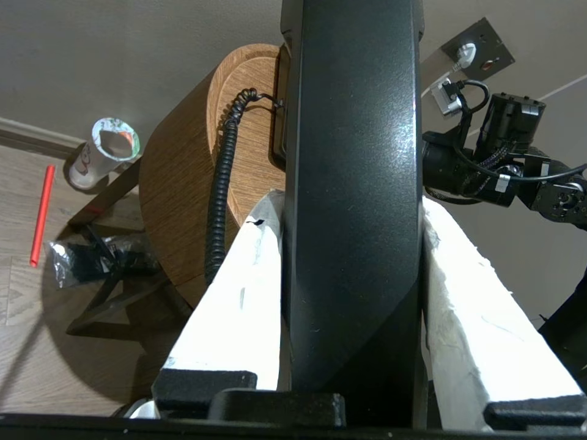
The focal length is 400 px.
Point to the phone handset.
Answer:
(352, 153)

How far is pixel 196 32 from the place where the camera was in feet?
2.139

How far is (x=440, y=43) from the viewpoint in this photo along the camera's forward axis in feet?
2.450

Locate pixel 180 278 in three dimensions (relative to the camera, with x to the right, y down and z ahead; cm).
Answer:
(-13.5, 7.1, 48.7)

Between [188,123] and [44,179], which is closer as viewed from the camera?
[188,123]

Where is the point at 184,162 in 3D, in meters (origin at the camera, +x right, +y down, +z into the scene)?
(-0.117, -0.064, 0.442)

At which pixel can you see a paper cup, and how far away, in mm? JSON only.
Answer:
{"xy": [104, 147], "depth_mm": 865}

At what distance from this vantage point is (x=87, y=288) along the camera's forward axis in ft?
2.884

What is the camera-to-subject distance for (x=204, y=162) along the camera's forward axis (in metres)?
0.418

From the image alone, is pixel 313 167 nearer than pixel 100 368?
Yes

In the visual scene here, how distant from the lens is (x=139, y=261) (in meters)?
0.951

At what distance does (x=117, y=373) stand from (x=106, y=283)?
0.638ft

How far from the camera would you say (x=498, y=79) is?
868mm

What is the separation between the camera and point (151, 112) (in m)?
0.833

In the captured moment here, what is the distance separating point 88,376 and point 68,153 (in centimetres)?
49.1

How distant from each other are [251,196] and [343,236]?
0.347 m

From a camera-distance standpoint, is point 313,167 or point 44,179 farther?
point 44,179

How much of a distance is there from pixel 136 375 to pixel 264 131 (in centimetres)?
67.6

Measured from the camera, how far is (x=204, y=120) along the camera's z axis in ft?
1.392
